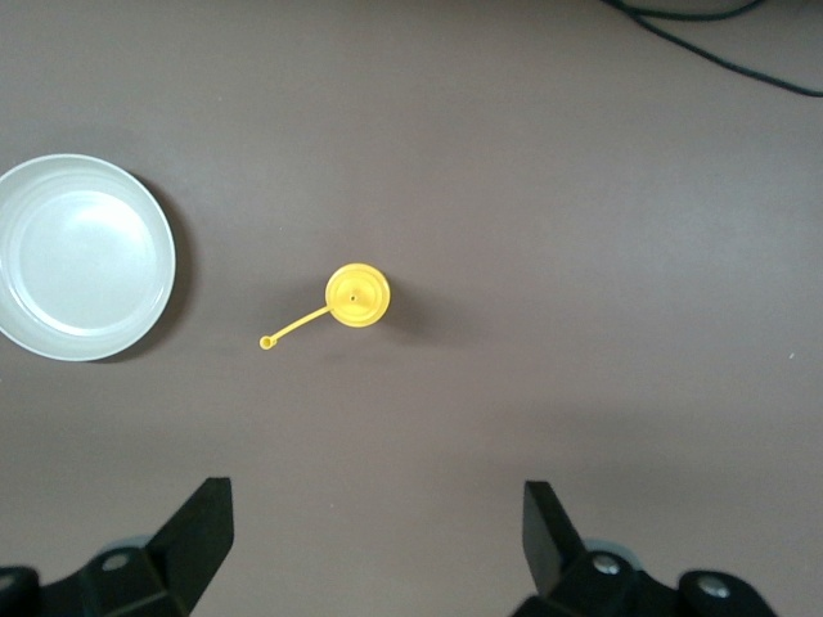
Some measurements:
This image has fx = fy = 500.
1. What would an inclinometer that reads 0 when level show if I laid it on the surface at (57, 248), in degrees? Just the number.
2
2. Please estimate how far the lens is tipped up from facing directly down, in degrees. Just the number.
3
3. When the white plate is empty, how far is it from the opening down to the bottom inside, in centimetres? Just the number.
1.8
